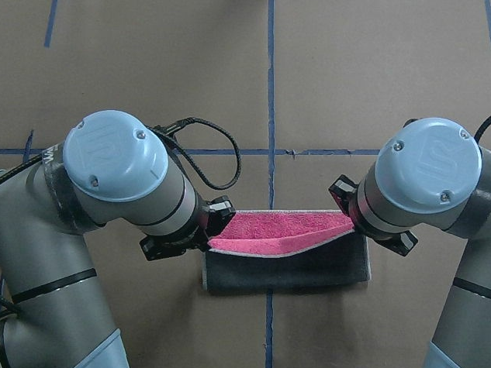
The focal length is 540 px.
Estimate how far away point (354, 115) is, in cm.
92.7
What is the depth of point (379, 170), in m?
0.467
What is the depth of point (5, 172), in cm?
47.7
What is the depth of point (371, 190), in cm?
50.9
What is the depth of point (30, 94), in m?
0.931
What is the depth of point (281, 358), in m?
0.782
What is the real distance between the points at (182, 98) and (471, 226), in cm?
61.8
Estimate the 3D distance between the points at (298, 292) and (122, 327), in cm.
26.3
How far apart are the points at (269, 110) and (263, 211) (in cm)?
18.9
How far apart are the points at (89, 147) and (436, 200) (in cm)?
28.3
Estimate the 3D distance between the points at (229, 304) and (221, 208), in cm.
19.1
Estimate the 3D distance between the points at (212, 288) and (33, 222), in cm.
37.7
